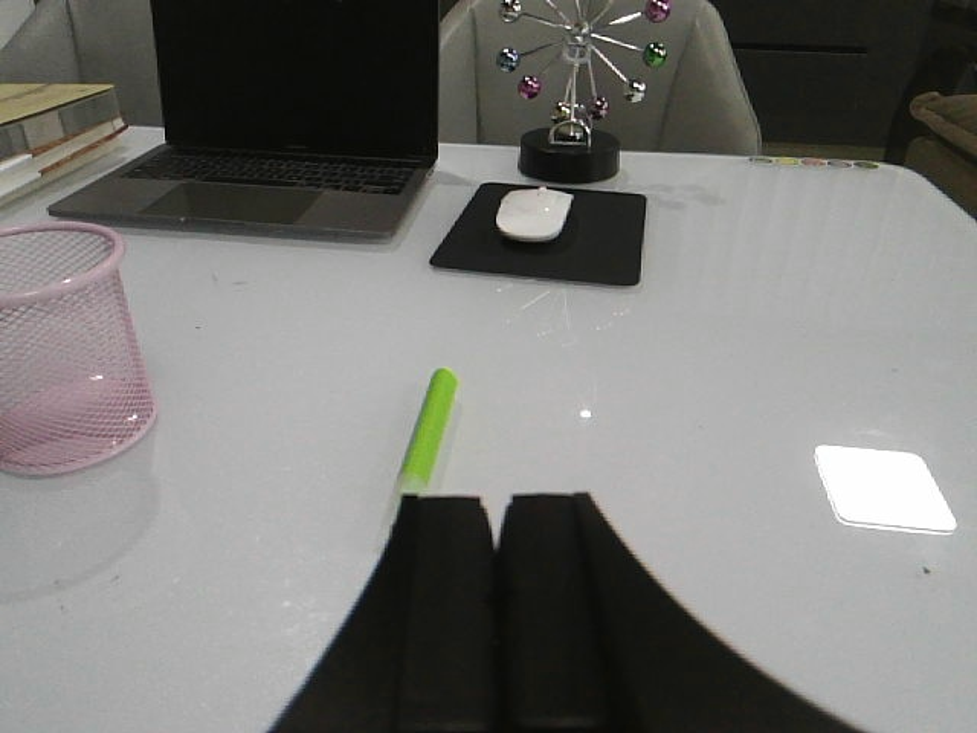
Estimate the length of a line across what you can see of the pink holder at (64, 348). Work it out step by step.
Actual size ≈ 12.5 cm
Edge pixels: (77, 223), (77, 469)
Apparent size = 469 - 223 = 246 px
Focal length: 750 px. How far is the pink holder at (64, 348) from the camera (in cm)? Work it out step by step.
Distance from the camera = focal length × actual size / apparent size = 750 × 12.5 / 246 = 38.1 cm
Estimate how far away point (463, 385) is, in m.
0.444
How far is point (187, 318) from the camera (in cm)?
50.9
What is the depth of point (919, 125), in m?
1.550
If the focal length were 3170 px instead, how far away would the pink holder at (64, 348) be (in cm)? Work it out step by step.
Distance from the camera = focal length × actual size / apparent size = 3170 × 12.5 / 246 = 161.1 cm
